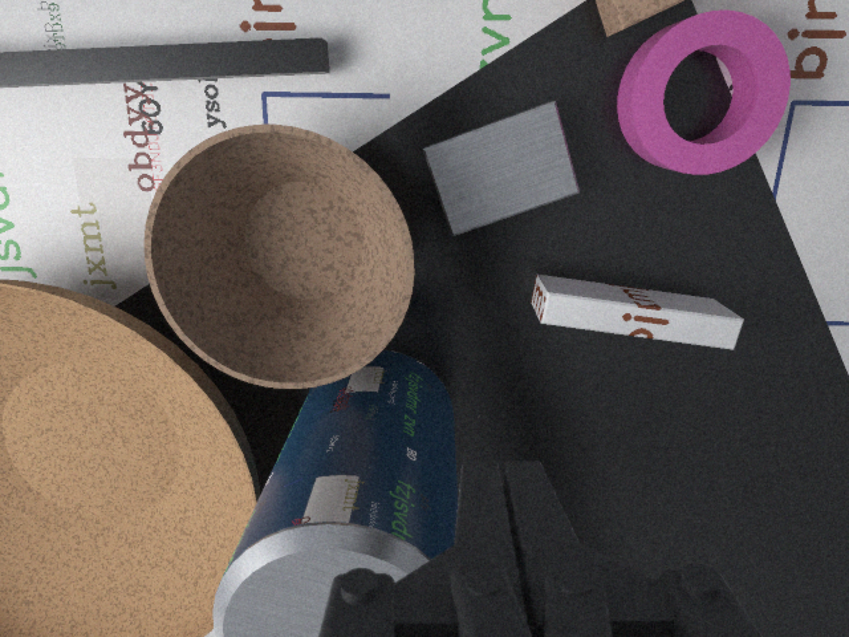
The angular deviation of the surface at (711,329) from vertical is 90 degrees.
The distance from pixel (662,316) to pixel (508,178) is 0.08 m.
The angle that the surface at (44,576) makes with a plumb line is 55 degrees.
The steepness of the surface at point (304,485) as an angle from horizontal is 90 degrees.
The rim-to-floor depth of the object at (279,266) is 0.04 m.
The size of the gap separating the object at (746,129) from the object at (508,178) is 0.02 m.
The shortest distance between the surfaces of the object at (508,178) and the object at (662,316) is 0.03 m.
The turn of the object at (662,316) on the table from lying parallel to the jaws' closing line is 10 degrees.
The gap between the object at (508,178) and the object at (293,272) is 0.02 m.
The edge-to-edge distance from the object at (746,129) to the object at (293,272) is 0.09 m.
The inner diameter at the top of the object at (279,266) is 0.09 m.
